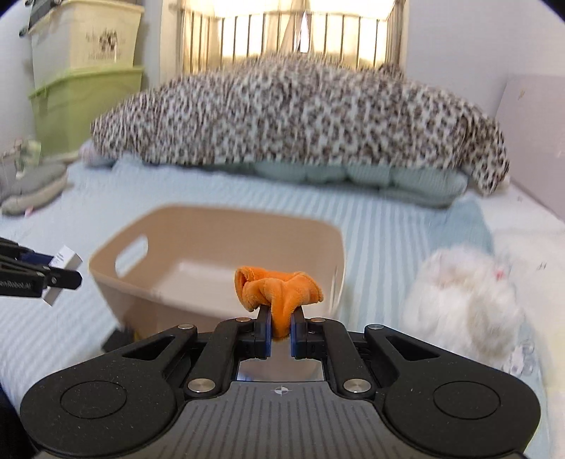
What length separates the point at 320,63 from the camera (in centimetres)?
125.3

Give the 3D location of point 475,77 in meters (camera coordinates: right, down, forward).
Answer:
(0.997, -0.875, 0.849)

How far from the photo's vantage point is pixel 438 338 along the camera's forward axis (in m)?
0.24

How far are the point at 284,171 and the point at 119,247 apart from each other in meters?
0.58

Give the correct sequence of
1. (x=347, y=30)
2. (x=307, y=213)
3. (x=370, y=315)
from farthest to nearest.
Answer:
(x=347, y=30), (x=307, y=213), (x=370, y=315)

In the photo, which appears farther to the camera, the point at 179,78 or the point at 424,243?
the point at 179,78

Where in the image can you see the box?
[62,265]

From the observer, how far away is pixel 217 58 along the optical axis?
5.629 ft

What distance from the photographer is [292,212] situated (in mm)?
650

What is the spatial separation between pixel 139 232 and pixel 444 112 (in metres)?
0.77

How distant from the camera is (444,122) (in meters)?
0.56

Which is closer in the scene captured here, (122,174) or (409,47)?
(122,174)

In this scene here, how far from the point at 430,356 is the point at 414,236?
565 millimetres

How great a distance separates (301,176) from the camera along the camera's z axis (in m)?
0.80

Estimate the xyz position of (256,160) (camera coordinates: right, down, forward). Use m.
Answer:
(-0.075, -0.269, 0.777)

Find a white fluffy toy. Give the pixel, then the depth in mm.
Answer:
[466,300], 255 mm

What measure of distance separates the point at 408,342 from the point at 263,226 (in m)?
0.33

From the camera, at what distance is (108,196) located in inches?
26.48

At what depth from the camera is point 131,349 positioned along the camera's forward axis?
0.07 metres

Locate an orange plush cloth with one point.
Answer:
(279, 290)
